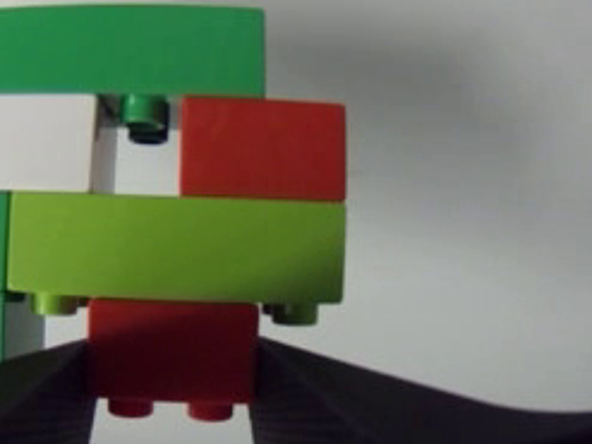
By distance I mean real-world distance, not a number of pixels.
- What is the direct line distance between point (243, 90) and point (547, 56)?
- 12.8cm
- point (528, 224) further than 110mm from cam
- yes
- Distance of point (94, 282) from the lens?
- 9.4cm
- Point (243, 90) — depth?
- 10.2cm
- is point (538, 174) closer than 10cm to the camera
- no
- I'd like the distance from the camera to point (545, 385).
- 31.4cm
